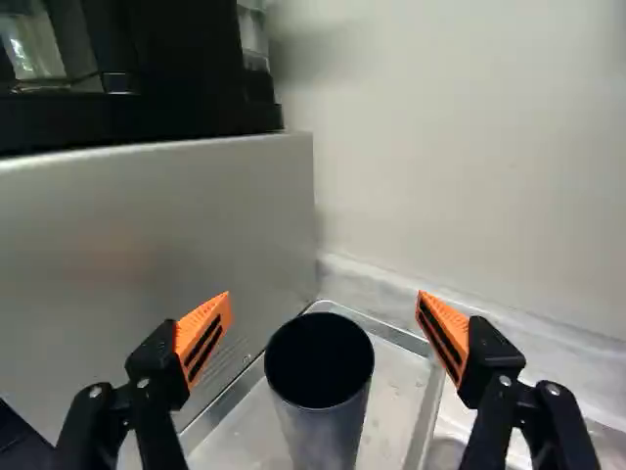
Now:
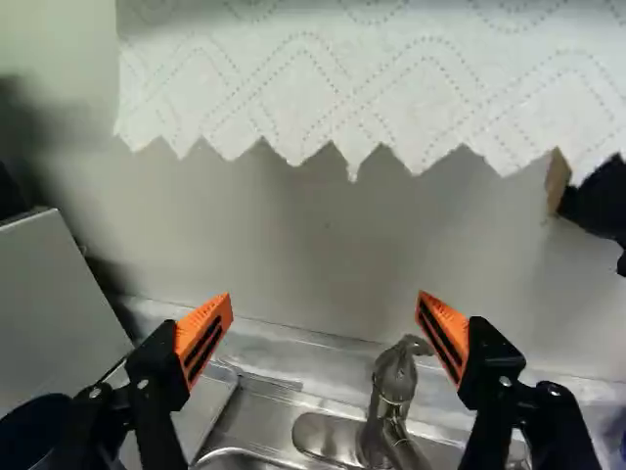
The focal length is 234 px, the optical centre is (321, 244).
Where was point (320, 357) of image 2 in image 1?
[568, 355]
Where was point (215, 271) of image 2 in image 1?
[440, 225]
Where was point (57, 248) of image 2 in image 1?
[303, 174]
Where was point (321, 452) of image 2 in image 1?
out of view
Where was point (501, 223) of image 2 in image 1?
out of view
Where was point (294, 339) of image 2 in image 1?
[534, 324]
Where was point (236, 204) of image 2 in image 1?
[523, 135]
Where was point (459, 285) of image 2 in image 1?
out of view
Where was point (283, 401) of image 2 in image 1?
hidden
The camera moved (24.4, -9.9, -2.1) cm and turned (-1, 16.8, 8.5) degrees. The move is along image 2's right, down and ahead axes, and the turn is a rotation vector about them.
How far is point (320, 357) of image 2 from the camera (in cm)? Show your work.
Same point in image 1: (568, 355)
Lens distortion: too large to triangulate
Depth ≈ 40.2 cm
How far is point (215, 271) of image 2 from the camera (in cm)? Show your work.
Same point in image 1: (440, 225)
Lens distortion: small
With the camera's turn undone = (440, 225) rotated by (1, -16.8, -8.5) degrees = (359, 212)
Shift in x = 359 - 215 = 144 px
Pixels from centre = 359 - 321 = 38 px
Depth = (focal length × move right - pixels from centre × move ahead) / shift = (234 × 24.4 - 38 × (-2.1)) / 144 = (5709.6 - (-79.8)) / 144 = 5789.4 / 144 = 40.2 cm
